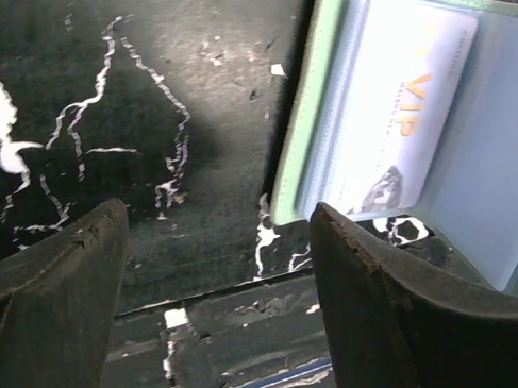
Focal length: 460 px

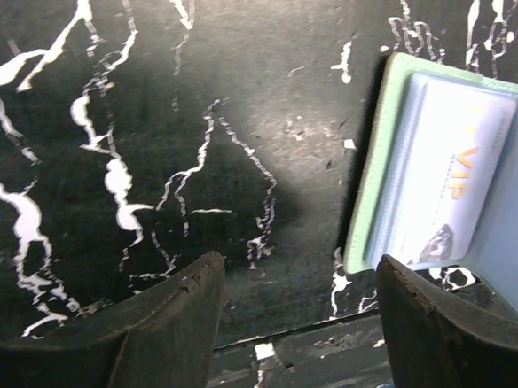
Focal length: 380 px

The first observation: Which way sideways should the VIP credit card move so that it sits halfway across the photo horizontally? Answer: left
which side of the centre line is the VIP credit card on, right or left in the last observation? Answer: right
